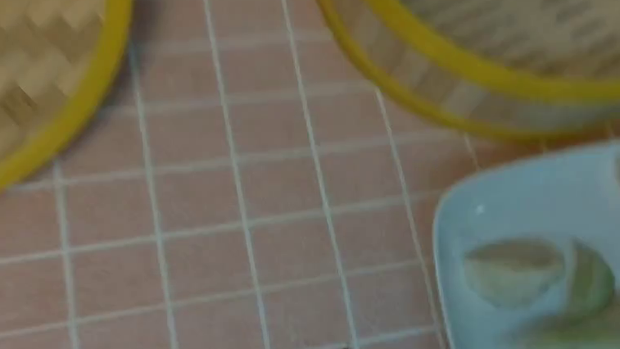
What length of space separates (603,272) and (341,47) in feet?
0.671

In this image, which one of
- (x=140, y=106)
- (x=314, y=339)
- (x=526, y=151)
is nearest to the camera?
(x=314, y=339)

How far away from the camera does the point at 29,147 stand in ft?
1.274

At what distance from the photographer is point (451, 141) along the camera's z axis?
0.451m

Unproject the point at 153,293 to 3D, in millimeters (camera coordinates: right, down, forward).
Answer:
(-82, 63, 386)

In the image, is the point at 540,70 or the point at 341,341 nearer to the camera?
the point at 341,341

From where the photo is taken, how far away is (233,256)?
40.1 centimetres

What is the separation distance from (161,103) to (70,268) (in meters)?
0.107

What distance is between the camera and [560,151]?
46.3cm

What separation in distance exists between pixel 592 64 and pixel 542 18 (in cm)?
4.1

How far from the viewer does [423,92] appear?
0.435 meters

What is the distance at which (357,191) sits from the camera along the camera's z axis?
16.87 inches

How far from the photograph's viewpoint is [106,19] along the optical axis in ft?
1.322

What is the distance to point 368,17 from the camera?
418 mm

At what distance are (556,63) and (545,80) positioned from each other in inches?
2.44

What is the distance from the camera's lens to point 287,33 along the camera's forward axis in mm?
461

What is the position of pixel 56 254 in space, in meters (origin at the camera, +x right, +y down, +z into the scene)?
(-0.132, 0.042, 0.385)

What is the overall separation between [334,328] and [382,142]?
117 millimetres

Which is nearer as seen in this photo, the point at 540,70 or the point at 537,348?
the point at 537,348

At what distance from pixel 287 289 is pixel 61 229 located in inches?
4.88

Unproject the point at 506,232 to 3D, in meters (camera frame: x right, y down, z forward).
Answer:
(0.114, 0.034, 0.427)

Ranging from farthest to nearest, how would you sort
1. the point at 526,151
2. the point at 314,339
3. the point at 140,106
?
the point at 526,151 → the point at 140,106 → the point at 314,339
